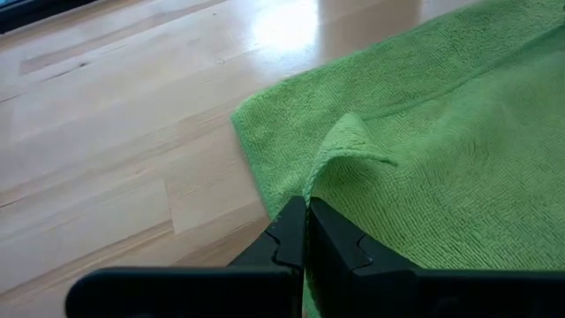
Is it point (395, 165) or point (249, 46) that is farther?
point (249, 46)

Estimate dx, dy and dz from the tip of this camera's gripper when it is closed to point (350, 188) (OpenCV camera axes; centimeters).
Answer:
(2.7, -0.4, 5.5)

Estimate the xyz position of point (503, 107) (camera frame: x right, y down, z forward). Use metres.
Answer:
(0.142, -0.035, 0.184)

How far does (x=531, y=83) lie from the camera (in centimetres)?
19.2

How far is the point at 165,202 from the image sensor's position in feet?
0.62

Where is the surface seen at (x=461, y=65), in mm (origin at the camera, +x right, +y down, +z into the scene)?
(131, -71, 210)

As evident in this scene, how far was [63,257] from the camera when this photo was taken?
178mm

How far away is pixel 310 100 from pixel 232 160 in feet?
0.23

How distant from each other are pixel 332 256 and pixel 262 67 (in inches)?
7.88

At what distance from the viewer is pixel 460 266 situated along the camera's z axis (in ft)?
0.46

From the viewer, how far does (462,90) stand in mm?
198

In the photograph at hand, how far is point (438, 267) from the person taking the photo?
0.14 metres

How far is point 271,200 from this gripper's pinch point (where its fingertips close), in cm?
6.8

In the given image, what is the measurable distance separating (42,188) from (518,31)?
37.7cm

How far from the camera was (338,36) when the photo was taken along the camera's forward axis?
0.810 feet

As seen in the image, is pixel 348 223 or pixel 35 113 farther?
pixel 35 113

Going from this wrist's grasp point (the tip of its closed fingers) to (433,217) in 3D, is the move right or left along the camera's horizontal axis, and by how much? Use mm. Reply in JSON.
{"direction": "right", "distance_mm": 71}

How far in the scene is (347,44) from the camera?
240mm

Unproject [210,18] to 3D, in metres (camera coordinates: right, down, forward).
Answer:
(-0.075, -0.144, 0.287)

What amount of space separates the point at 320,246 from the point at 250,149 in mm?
122

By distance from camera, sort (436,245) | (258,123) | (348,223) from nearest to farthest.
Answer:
(348,223), (436,245), (258,123)

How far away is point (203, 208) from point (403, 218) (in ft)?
0.39

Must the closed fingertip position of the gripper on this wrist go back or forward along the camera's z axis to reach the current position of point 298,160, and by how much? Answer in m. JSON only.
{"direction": "forward", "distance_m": 0.076}

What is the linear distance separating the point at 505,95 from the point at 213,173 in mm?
203

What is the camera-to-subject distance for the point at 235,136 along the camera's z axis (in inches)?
8.18

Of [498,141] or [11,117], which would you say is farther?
[11,117]

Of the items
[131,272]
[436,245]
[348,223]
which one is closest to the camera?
[131,272]
